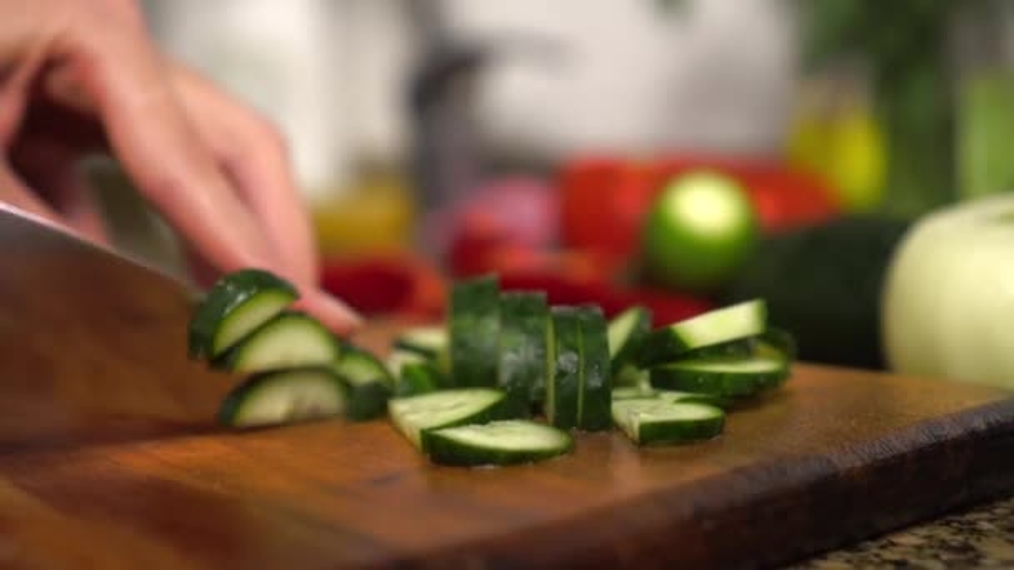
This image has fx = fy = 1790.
- What's the distance from my viewpoint to the spot at (222, 322)?
- The camera is 51.6 cm from the spot at (222, 322).
- What's the distance from my viewpoint to the cucumber located at (497, 444)?
- The camera is 46.9 cm from the cucumber located at (497, 444).
- What's the distance from my viewpoint to the green vegetable located at (235, 310)?
- The camera is 51.9 cm from the green vegetable located at (235, 310).
- What's the distance from my viewpoint to the spot at (40, 417)?
- The camera is 51.6 cm from the spot at (40, 417).
